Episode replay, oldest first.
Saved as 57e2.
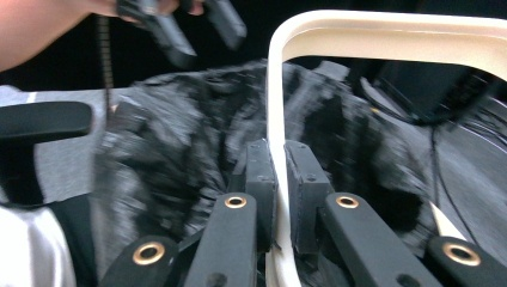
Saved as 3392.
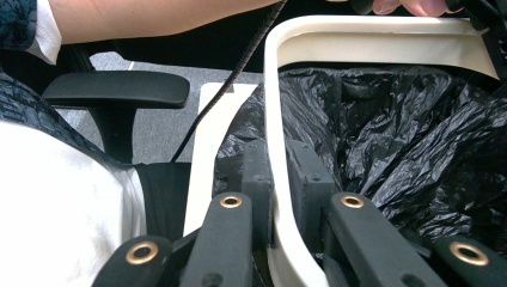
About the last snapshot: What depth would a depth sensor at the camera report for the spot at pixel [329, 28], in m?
0.172 m

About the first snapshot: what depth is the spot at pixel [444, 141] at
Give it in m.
1.659 m

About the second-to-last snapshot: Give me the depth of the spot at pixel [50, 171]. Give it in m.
1.169 m

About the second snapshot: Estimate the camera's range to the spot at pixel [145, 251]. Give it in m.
0.061 m

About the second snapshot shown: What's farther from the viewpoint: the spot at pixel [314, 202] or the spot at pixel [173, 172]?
The spot at pixel [173, 172]

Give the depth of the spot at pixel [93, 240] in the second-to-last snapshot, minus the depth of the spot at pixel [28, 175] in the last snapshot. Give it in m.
0.207 m

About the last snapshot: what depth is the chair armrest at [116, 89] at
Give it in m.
0.489 m

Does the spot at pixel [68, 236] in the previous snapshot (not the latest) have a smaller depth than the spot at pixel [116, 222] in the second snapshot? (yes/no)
No

